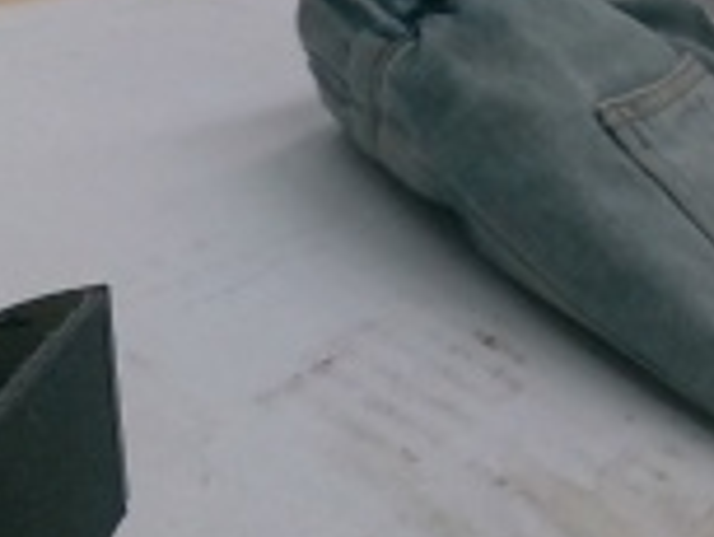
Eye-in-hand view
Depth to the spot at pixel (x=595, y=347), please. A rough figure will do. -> 28 cm, roughly.
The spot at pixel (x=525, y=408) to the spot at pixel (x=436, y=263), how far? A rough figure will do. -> Roughly 7 cm in a straight line.
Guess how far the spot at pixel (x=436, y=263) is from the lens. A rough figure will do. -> Roughly 31 cm from the viewpoint.
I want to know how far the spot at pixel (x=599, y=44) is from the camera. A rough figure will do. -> 31 cm from the camera.
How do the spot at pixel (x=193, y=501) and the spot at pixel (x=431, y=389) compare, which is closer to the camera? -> That's the spot at pixel (x=193, y=501).
